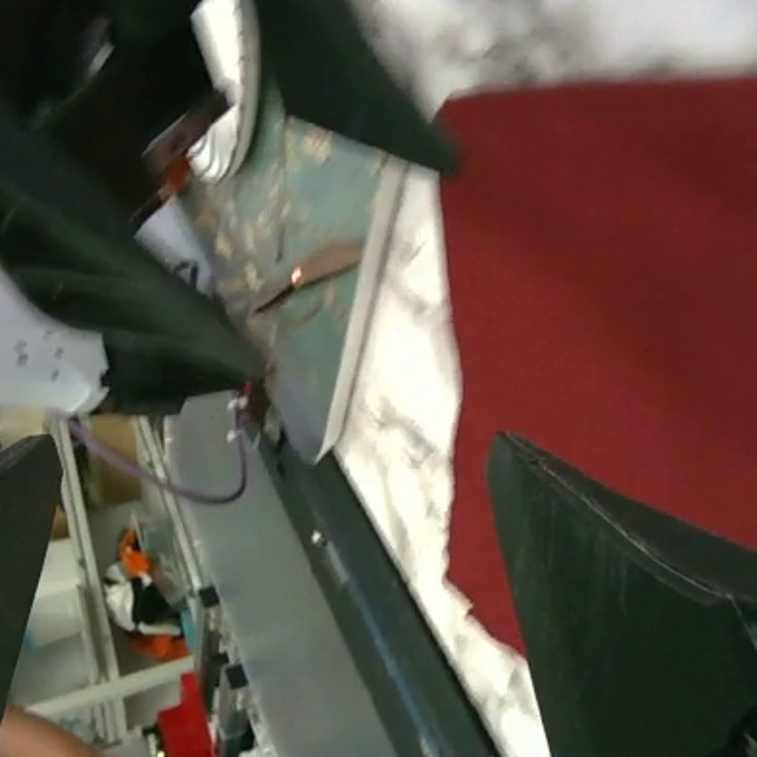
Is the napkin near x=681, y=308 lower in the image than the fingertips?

No.

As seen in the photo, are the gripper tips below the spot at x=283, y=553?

No.

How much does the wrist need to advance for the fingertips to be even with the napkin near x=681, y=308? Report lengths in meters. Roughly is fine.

0.08 m more.

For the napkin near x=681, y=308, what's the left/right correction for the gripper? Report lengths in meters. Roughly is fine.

My estimate is 0.12 m to the right.

